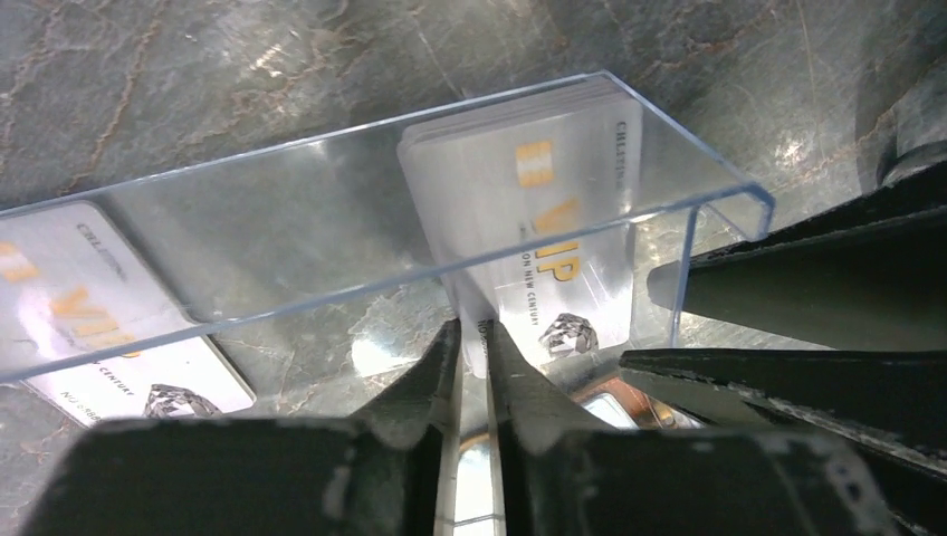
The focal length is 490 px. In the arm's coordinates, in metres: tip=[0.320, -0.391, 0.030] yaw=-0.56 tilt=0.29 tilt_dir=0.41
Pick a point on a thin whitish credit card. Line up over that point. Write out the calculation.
Thin whitish credit card: pixel (87, 302)
Where the gripper would land: (466, 293)
Offset right in the image ≈ -0.109 m
Offset up in the image ≈ 0.014 m
Image right, in the arm's axes = (cos(yaw), sin(yaw)) = (cos(-0.56), sin(-0.56)) = (0.847, -0.531)
Image up, in the arm's axes = (-sin(yaw), cos(yaw)) = (0.531, 0.847)
Move = offset right · image right + offset up · image up = -0.109 · (0.847, -0.531) + 0.014 · (0.531, 0.847) = (-0.085, 0.070) m
Goal = tip + move = (0.320, -0.391) + (-0.085, 0.070) = (0.235, -0.321) m
Length of the move = √((-0.085)² + 0.070²) = 0.110 m
Already lined up (within 0.02 m)? 0.110 ≥ 0.02, so no
